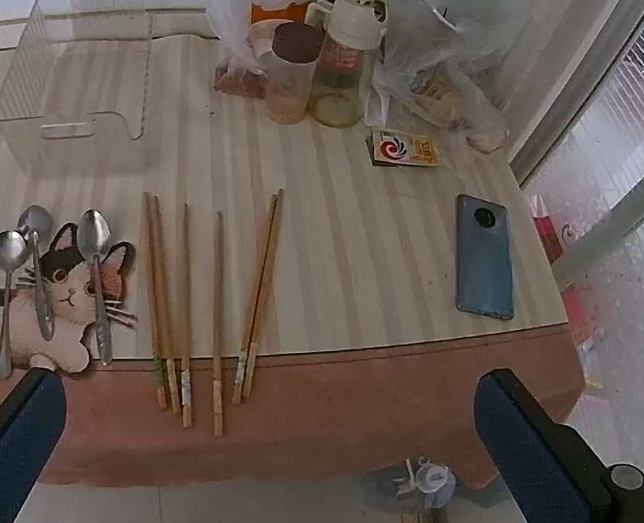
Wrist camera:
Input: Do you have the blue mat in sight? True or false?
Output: false
Input: Where along the depth axis is point x=336, y=269, counting from the camera?
Output: 19.8 in from the camera.
Input: At which pixel can you see a blue phone, and how far away, in inches?
Output: x=486, y=257, 21.4 in
